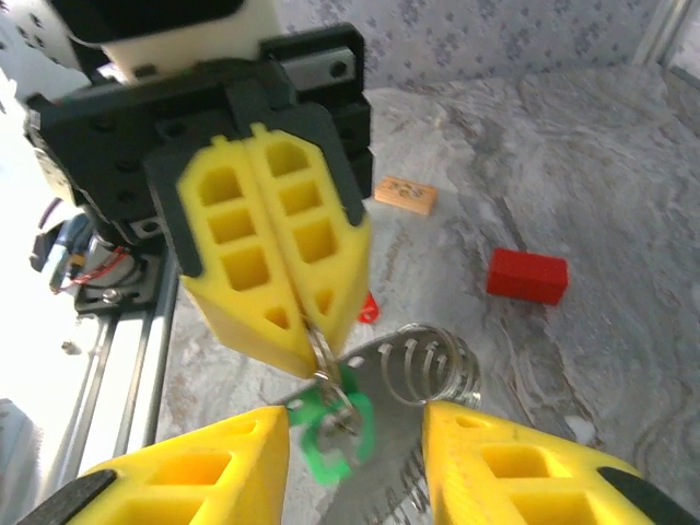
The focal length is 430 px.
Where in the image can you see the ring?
[325,356]

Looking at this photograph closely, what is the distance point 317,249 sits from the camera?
117mm

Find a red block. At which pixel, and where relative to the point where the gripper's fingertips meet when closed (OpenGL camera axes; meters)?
(527, 273), offset (0.143, 0.026, -0.255)

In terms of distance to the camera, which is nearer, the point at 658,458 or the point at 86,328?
the point at 658,458

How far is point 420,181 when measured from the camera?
1.584ft

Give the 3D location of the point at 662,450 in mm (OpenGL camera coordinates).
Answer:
(206, -124, -281)

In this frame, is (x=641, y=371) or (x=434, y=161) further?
(x=434, y=161)

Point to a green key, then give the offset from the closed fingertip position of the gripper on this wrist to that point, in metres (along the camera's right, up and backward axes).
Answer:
(328,435), offset (-0.007, -0.010, -0.018)

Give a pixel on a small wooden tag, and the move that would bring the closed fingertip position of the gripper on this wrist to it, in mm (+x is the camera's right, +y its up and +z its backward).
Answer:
(405,195), offset (55, 106, -353)

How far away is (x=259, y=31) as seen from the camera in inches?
5.27

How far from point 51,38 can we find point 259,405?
249 mm

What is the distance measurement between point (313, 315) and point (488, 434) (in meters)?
0.049

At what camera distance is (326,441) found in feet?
0.365

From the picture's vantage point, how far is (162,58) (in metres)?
0.127

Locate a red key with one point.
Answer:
(368, 308)

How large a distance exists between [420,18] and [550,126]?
0.247 metres

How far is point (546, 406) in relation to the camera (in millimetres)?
304

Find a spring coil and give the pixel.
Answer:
(432, 366)

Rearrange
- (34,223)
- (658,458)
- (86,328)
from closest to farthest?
(658,458) → (86,328) → (34,223)

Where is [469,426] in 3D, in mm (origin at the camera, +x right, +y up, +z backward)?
(22, -31, -80)

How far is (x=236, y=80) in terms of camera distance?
0.125 metres

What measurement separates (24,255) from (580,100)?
0.710 m

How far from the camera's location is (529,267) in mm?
353
